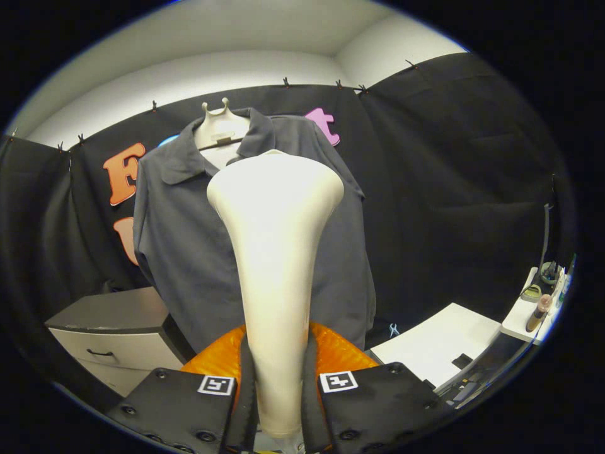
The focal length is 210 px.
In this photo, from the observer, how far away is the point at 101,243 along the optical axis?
77.6 centimetres

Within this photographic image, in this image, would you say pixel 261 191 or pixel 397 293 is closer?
pixel 261 191

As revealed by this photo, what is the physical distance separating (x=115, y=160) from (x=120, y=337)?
1.095 m

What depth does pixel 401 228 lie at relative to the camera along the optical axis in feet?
4.011

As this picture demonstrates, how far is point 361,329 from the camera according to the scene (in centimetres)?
39.3

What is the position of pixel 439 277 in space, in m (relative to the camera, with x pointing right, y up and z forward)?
(0.901, -0.350, 1.084)

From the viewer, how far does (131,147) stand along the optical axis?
76.9 centimetres

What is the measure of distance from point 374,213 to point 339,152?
17.50 inches

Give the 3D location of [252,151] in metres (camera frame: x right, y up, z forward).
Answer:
(-0.089, 0.162, 0.353)

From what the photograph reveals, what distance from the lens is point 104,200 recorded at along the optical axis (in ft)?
2.495

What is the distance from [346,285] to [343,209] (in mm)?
170

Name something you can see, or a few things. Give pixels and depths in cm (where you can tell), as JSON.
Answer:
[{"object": "garment steamer", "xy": [274, 253], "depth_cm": 9.6}, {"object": "dark grey shirt", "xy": [184, 240], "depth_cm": 33.4}, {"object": "white table", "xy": [438, 343]}, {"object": "drawer cabinet", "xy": [114, 333]}, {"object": "shelf", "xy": [526, 316]}, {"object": "pale hanger form", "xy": [220, 128]}]

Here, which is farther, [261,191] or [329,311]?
[329,311]

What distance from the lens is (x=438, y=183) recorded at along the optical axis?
38.05 inches

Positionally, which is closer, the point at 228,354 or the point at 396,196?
the point at 228,354

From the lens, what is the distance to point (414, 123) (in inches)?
37.44

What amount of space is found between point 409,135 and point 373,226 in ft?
2.249

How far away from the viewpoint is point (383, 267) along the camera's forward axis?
1.202 m
